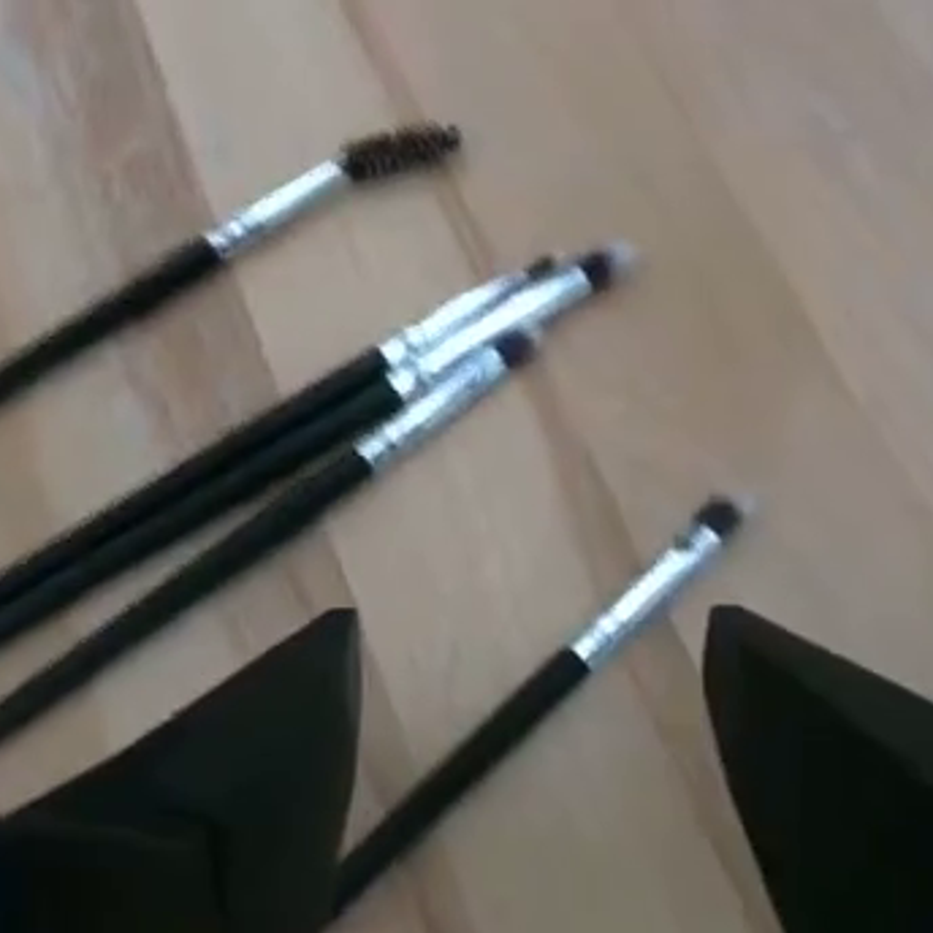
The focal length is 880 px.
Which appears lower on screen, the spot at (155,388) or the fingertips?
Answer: The fingertips.
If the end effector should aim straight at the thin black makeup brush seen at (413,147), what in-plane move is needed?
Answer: Left by 1.6 centimeters, up by 5.8 centimeters.
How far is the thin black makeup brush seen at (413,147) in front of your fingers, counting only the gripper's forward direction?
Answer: 9.0 centimeters.
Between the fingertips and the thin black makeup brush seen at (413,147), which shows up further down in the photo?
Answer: The fingertips.
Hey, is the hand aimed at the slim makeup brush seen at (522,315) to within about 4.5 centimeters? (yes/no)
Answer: Yes.
